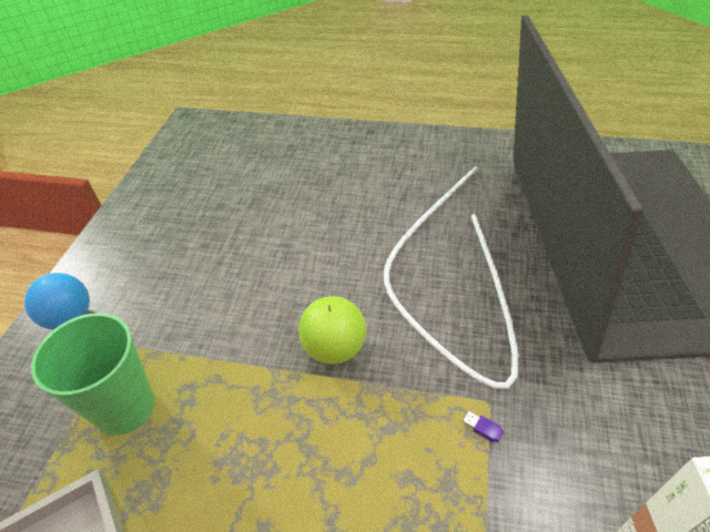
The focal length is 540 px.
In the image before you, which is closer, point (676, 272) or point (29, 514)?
point (29, 514)

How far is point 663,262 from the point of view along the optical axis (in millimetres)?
647

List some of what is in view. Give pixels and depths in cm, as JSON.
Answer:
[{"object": "USB stick", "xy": [484, 427], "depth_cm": 52.2}, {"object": "cup", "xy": [89, 362], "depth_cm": 54.1}, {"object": "laptop", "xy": [606, 221], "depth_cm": 46.5}]

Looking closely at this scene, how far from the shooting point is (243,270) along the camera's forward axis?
68.7 cm

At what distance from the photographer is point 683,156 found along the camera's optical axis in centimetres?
80.1

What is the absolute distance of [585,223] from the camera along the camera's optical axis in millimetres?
520

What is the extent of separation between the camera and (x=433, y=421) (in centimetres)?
53.7

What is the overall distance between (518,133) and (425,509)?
1.660ft

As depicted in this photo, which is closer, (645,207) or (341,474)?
(341,474)

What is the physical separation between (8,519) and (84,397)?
130 mm

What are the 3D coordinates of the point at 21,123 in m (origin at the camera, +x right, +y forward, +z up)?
(-1.421, 2.285, 0.608)

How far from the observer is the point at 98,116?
2292mm

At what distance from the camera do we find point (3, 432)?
55.1 centimetres

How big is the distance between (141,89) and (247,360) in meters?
2.220

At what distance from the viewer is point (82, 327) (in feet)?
1.696

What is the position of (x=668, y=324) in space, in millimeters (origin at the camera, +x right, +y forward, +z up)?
(344, 588, -64)

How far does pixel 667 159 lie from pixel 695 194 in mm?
80

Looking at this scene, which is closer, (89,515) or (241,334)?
(89,515)
